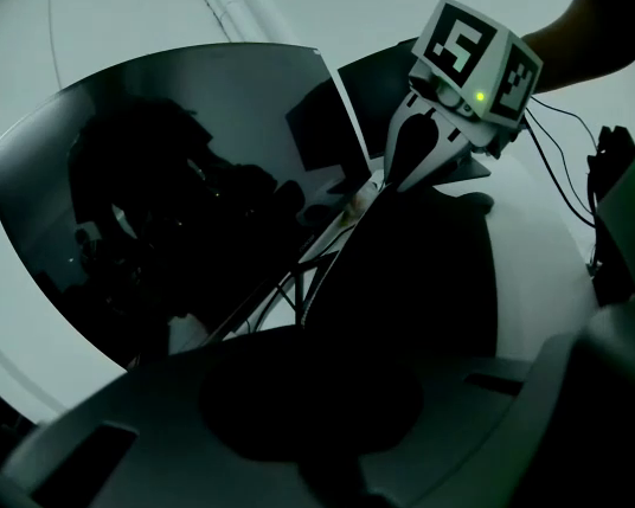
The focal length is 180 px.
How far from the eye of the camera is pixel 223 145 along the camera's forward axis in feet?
0.595

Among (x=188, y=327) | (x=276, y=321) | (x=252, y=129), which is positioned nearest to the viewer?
(x=188, y=327)

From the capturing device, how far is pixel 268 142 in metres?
0.229

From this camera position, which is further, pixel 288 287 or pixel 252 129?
pixel 288 287

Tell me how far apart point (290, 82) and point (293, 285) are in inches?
15.97

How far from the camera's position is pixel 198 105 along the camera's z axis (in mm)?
147

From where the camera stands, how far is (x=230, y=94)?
0.171m

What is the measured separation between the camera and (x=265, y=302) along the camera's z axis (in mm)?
384

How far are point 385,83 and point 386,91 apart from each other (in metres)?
0.026

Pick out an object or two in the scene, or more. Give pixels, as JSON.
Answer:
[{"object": "black mat", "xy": [421, 282]}]

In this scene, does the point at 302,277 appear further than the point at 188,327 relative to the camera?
Yes

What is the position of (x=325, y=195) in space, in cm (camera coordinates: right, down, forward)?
(1.6, -11.3, 33.4)

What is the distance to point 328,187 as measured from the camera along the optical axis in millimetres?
340

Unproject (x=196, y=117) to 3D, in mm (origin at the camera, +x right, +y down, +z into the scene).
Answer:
(-142, -161, 149)

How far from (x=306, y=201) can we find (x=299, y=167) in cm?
6.0

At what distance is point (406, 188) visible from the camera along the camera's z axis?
0.591 ft

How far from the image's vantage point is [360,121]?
0.490 meters

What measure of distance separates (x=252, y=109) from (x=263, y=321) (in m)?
0.381
